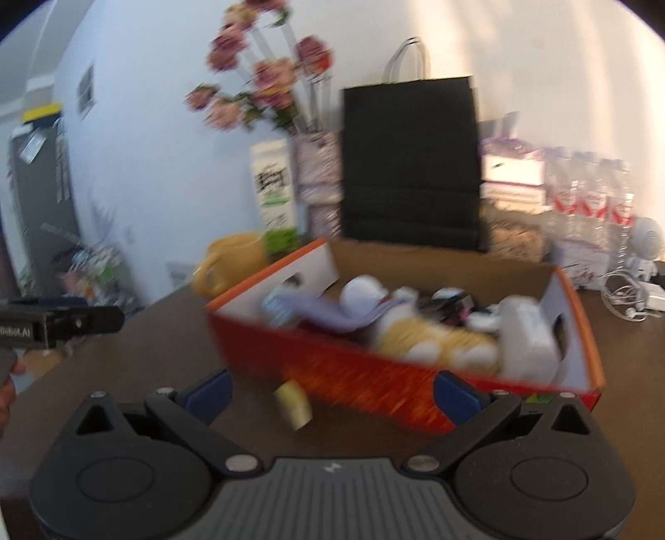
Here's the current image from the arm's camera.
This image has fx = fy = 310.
distance camera the orange box located at (374, 374)
A) 8.1 in
B) 47.7 in
C) 26.4 in
D) 14.6 in
A)
What is the true 3D distance from the orange box located at (374, 374) to the surface at (99, 290)?
A) 71.6 in
B) 142.7 in
C) 101.1 in
D) 50.8 in
A)
Give an estimate of the distance between the surface at (444, 203) and the surface at (183, 207).
A) 90.2 in
B) 58.2 in
C) 37.6 in
C)
What's the z-distance of the surface at (198, 97) from the camera?
A) 21.5 in
B) 14.7 in
C) 10.0 in
D) 31.5 in
A)
Which of the two, the surface at (99, 290) or the surface at (444, 203), is further from the camera?
A) the surface at (99, 290)
B) the surface at (444, 203)
A)
So how far away from us is the surface at (514, 66) in this picture?
A) 15.1 in
B) 9.2 in
C) 24.8 in
A)
